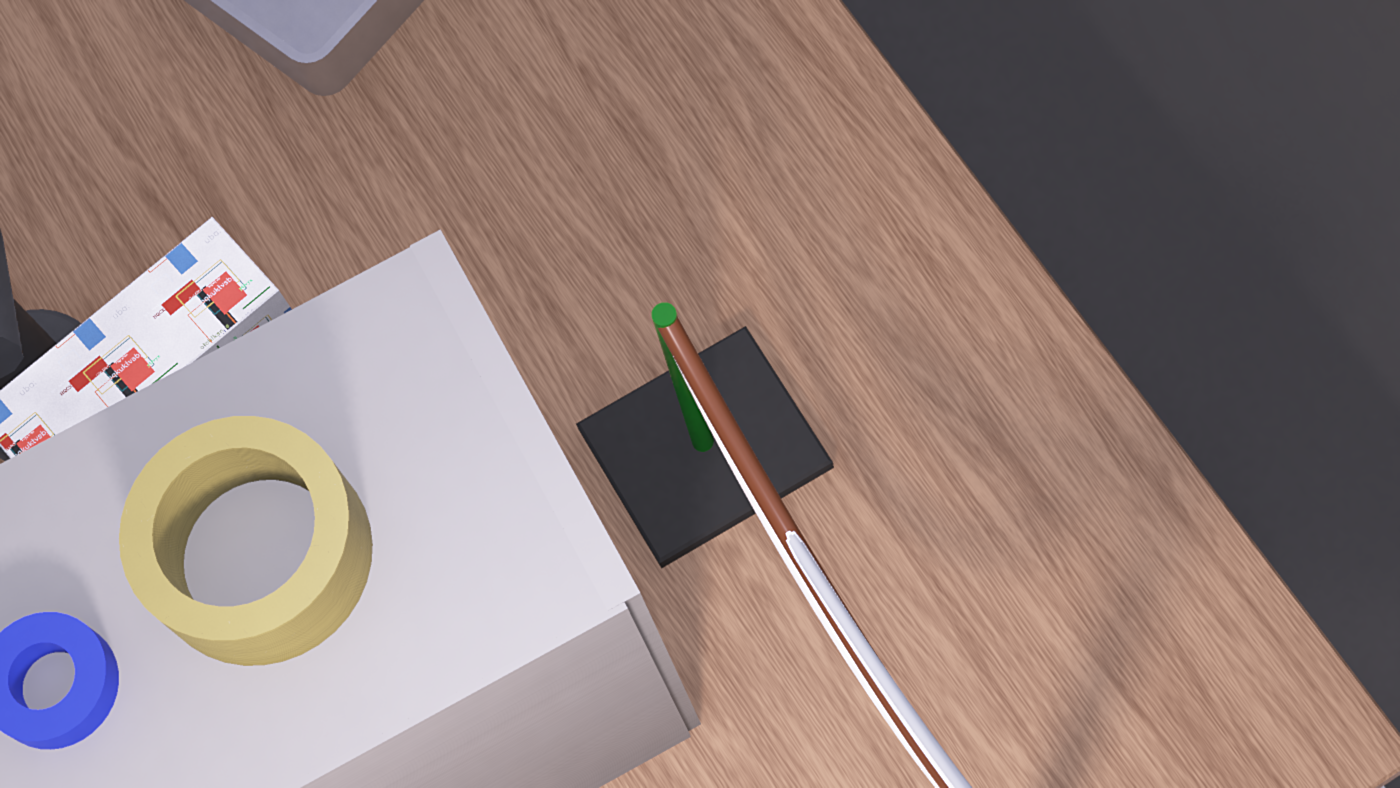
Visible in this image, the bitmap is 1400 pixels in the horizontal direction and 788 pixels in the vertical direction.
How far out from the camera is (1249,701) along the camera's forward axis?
4.417 feet

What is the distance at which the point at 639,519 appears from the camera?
1404 mm

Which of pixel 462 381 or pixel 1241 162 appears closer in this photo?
pixel 462 381

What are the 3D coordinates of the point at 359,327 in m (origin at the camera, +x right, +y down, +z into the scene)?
(-0.167, -0.033, 1.173)

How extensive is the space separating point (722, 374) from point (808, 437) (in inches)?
2.59

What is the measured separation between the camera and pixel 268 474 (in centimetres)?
114.2

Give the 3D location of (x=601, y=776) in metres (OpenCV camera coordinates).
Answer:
(-0.056, 0.216, 1.348)

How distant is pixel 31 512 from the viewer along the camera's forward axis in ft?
3.795

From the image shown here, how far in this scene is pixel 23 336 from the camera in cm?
137.9

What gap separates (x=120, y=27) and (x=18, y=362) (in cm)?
32.1

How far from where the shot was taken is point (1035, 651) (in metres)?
1.368

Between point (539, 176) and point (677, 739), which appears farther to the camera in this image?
point (539, 176)

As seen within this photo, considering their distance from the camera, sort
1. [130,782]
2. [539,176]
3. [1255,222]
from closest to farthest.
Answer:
1. [130,782]
2. [539,176]
3. [1255,222]

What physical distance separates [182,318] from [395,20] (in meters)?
0.353

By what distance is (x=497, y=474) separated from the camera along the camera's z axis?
3.737 ft

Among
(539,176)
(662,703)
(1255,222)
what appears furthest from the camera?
(1255,222)

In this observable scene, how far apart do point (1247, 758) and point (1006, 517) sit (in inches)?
7.59

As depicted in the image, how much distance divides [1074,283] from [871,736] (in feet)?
2.790

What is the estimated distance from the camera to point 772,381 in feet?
4.678

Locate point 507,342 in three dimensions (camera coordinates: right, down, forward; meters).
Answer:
(-0.118, -0.032, 1.469)

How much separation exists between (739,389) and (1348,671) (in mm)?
385

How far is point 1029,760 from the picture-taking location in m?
1.347
